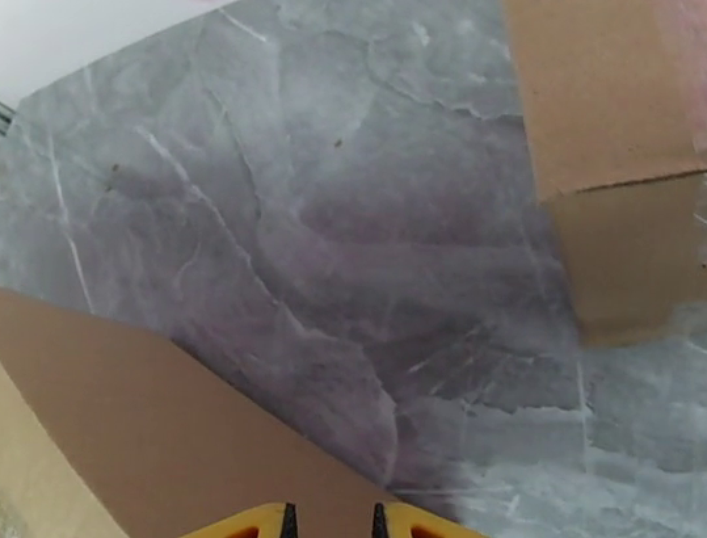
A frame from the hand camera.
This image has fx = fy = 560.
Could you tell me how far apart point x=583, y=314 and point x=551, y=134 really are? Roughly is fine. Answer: ~0.10 m
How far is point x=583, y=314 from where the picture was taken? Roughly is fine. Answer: ~0.18 m
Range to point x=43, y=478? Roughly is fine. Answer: ~0.13 m
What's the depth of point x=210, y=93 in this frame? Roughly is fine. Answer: ~0.41 m
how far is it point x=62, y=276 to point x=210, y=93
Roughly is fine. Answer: ~0.20 m
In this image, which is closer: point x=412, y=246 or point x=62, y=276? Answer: point x=412, y=246
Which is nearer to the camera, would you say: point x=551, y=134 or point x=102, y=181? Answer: point x=551, y=134
